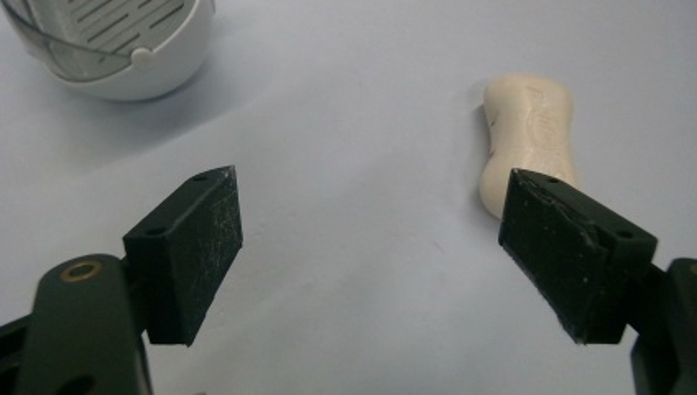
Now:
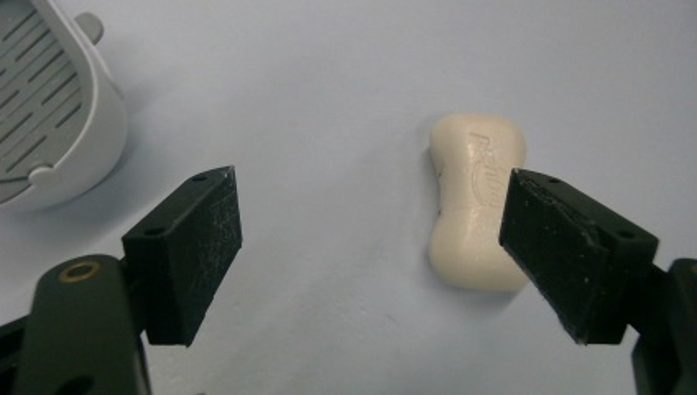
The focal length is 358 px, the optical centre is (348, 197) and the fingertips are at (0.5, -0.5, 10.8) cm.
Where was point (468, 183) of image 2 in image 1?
[523, 126]
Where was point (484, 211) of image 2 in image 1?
[537, 151]
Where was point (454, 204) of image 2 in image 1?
[507, 145]
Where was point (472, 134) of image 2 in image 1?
[528, 87]
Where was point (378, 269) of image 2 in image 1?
[427, 203]
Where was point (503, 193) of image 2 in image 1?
[555, 139]
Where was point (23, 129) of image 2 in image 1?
[119, 26]
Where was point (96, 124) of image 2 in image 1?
[192, 23]
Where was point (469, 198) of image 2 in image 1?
[523, 138]
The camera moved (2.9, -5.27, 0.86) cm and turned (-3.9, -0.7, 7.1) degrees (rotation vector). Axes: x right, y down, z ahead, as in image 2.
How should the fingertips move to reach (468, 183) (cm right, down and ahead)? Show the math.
In image 1: (523, 126)
Lens distortion: small
Without the rotation = (523, 126) rotated by (3.9, 0.7, -7.1) degrees = (520, 78)
Shift in y = 78 - 183 = -105 px
Pixels from centre = 78 - 197 = -119 px
Depth = (focal length * move down - pixels from centre * move ahead) / shift = (358 * (-5.27) - (-119) * 0.86) / (-105) = (-1886.66 - (-102.34)) / (-105) = -1784.32 / (-105) = 17.0 cm
Right of the camera = (x - centre x) * depth / focal length = (468 - 348) * 17.0 / 358 = 5.7 cm
Down from the camera = (y - centre y) * depth / focal length = (183 - 197) * 17.0 / 358 = -0.7 cm
From the fingertips = (right, down, depth) - fingertips = (5.7, -0.7, 17.0) - (0.5, -0.5, 10.8) = (5.2, -0.2, 6.2) cm
Between the fingers? no
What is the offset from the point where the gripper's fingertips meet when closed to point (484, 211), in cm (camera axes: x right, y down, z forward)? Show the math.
In image 1: (537, 151)
Lens distortion: small
Without the rotation = (537, 151) rotated by (3.9, 0.7, -7.1) degrees = (536, 102)
Shift in y = 102 - 211 = -109 px
Pixels from centre = 102 - 197 = -95 px
Depth = (focal length * move down - pixels from centre * move ahead) / shift = (358 * (-5.27) - (-95) * 0.86) / (-109) = (-1886.66 - (-81.7)) / (-109) = -1804.96 / (-109) = 16.6 cm
Right of the camera = (x - centre x) * depth / focal length = (484 - 348) * 16.6 / 358 = 6.3 cm
Down from the camera = (y - centre y) * depth / focal length = (211 - 197) * 16.6 / 358 = 0.6 cm
From the fingertips = (right, down, depth) - fingertips = (6.3, 0.6, 16.6) - (0.5, -0.5, 10.8) = (5.8, 1.1, 5.8) cm
Between the fingers? no
